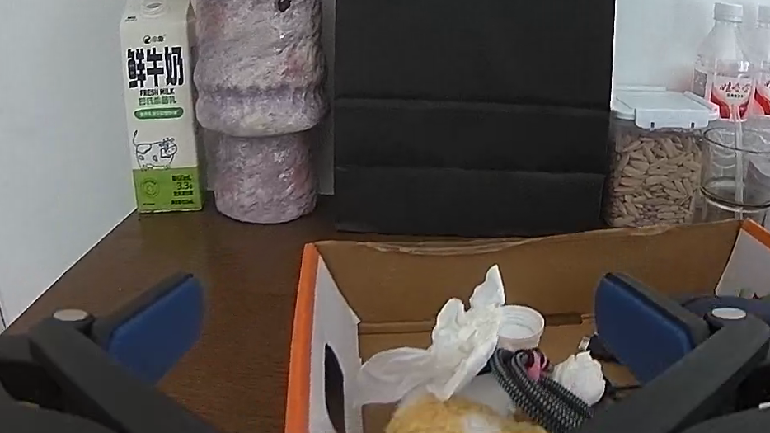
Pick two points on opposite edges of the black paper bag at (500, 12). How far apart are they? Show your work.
Real span ≈ 24.7 cm
Opposite edges: (337, 8), (613, 16)
Apparent span = √((613 - 337)² + (16 - 8)²) = 276 px
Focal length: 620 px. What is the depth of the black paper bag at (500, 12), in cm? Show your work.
Distance from the camera = focal length × real span / apparent span = 620 × 24.7 / 276 = 55.5 cm
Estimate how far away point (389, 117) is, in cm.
56.1
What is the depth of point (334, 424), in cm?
26.5
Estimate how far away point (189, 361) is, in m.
0.37
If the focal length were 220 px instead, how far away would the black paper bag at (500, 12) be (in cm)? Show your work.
Distance from the camera = focal length × real span / apparent span = 220 × 24.7 / 276 = 19.7 cm
